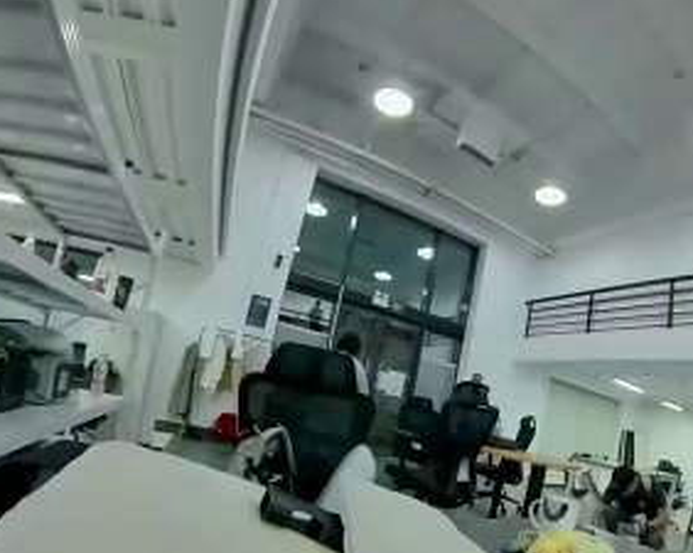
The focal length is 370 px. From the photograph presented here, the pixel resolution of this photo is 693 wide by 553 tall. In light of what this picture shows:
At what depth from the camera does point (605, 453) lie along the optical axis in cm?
542.8

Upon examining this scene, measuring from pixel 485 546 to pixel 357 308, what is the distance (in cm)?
560.2

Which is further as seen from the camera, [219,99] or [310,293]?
[310,293]

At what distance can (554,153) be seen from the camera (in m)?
5.669

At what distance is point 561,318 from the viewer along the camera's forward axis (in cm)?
597.7

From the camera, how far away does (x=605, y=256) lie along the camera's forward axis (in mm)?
5644

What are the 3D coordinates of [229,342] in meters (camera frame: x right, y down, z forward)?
(-1.588, 0.836, 4.992)

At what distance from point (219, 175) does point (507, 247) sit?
558.3cm

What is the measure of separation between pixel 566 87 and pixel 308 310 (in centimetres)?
495.8

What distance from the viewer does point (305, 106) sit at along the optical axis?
6.156 m

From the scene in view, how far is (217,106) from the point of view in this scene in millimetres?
2177

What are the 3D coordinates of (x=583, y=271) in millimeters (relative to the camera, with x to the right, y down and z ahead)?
(4190, -309, 5970)

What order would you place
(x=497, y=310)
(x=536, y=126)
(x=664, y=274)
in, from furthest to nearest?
1. (x=497, y=310)
2. (x=536, y=126)
3. (x=664, y=274)

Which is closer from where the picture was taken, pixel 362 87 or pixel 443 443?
pixel 443 443

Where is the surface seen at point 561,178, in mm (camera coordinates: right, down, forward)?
(3588, -1902, 5971)

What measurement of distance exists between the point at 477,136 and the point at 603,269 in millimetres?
3097

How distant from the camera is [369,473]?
929 millimetres

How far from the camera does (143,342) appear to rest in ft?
15.279

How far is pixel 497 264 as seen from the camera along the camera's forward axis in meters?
6.823

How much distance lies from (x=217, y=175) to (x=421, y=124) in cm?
380.9

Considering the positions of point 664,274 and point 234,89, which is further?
point 664,274

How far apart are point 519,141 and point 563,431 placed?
518.5 centimetres

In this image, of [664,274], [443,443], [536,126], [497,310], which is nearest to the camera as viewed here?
[443,443]
